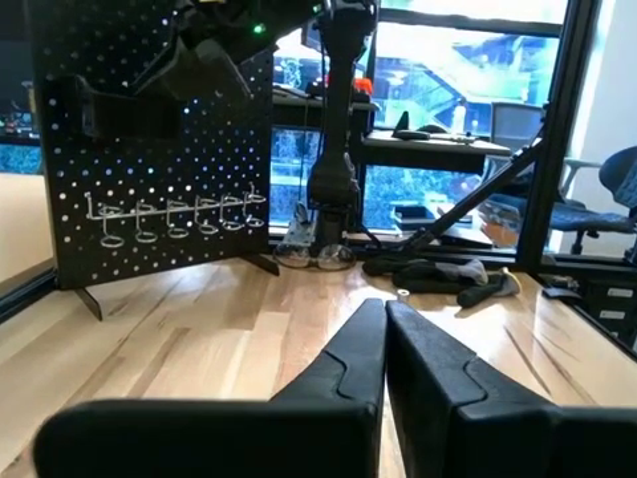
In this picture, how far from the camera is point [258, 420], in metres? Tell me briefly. The distance between the lens and point [258, 420] is 0.03 metres.
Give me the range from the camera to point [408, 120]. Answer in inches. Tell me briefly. The range from the camera to point [408, 120] is 45 inches.
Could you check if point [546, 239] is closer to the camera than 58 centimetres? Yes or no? No.
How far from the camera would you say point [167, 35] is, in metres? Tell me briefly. Measured from the camera, point [167, 35] is 0.52 metres away.
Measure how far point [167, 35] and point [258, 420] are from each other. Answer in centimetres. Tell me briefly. Point [258, 420] lies at a distance from point [167, 35] of about 58 centimetres.
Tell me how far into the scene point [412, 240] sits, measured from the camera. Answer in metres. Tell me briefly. The estimated depth of point [412, 240] from the camera is 0.77 metres.
